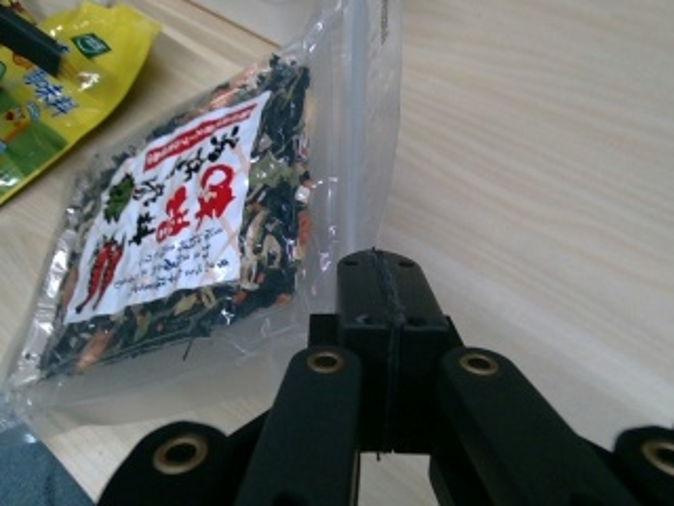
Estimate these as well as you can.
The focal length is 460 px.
nearer item, the point at column 239, row 41 vs the point at column 656, row 79: the point at column 656, row 79
dist the point at column 133, row 401 to the point at column 656, row 79: 36.5 centimeters
the point at column 121, row 36 behind the point at column 622, row 416 (depth): 13.5 centimeters
the point at column 239, row 41 to the point at column 622, row 416 straight line: 34.4 centimeters
